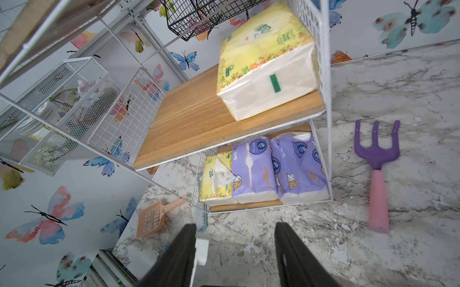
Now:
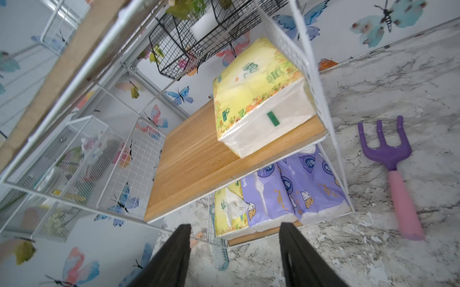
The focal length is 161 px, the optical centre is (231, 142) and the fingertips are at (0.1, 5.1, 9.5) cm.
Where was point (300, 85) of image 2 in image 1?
[308, 51]
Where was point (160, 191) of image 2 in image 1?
[152, 143]
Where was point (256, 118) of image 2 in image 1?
[258, 79]
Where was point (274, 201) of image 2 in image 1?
[260, 177]
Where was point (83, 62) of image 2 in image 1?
out of view
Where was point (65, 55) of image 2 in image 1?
out of view
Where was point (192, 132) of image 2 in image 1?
[191, 93]
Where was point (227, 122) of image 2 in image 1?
[229, 78]
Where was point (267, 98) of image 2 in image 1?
[273, 58]
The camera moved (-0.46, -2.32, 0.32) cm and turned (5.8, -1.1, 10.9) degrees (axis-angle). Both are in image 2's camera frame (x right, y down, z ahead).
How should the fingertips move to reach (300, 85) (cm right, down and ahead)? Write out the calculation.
Same point in image 1: (308, 51)
Lens distortion: small
With the camera's turn undone = (308, 51) rotated by (-5.8, 1.1, -10.9) degrees = (291, 58)
Parallax in y = 58 - 85 = -27 px
Pixels from centre = 58 - 142 = -84 px
Depth = (focal length * move down - pixels from centre * move ahead) / parallax = (161 * (-2.32) - (-84) * 0.32) / (-27) = (-373.52 - (-26.88)) / (-27) = -346.64 / (-27) = 12.8 cm
Right of the camera ≈ 5.6 cm
Down from the camera ≈ -4.3 cm
From the fingertips = (right, down, depth) - fingertips = (5.6, -4.3, 12.8) - (0.1, 5.1, 9.5) = (5.5, -9.4, 3.3) cm
Between the fingers? no
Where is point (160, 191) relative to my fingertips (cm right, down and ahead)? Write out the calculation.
Same point in image 1: (152, 143)
Lens distortion: small, but non-square pixels can throw off triangulation
Depth ≈ 27.4 cm
Right of the camera ≈ -12.1 cm
Down from the camera ≈ 7.8 cm
From the fingertips = (right, down, depth) - fingertips = (-12.1, 7.8, 27.4) - (0.1, 5.1, 9.5) = (-12.2, 2.7, 17.9) cm
Between the fingers? no
